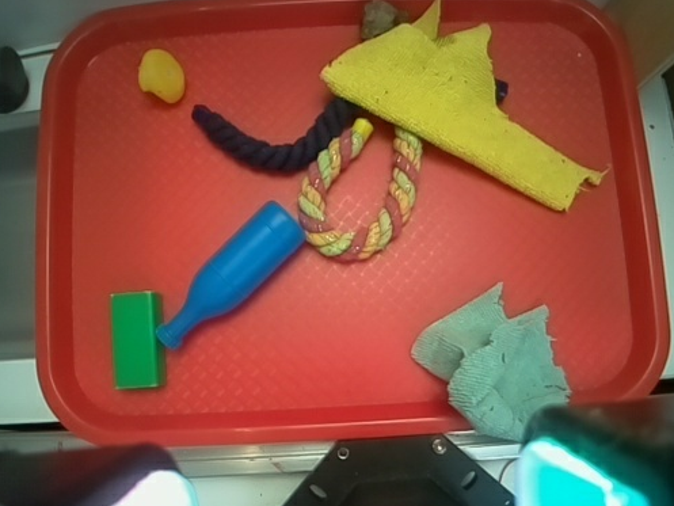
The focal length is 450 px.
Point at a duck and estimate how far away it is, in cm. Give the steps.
Position in the image: (160, 76)
Edges: (162, 49), (162, 101)
Apparent size = 101 - 49 = 52 px
Physical size ~ 3.3 cm
Depth = focal length * physical size / apparent size = 450 * 3.3 / 52 = 28.6 cm
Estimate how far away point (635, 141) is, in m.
0.298
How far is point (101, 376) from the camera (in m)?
0.287
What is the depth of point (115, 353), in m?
0.279
